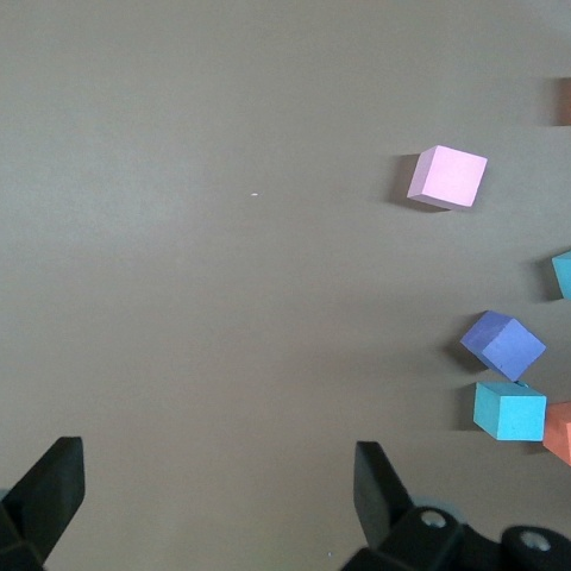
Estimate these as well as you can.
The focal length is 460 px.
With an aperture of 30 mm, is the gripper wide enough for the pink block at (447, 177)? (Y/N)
N

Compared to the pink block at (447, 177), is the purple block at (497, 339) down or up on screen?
Down

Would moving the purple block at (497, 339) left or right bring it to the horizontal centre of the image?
Left

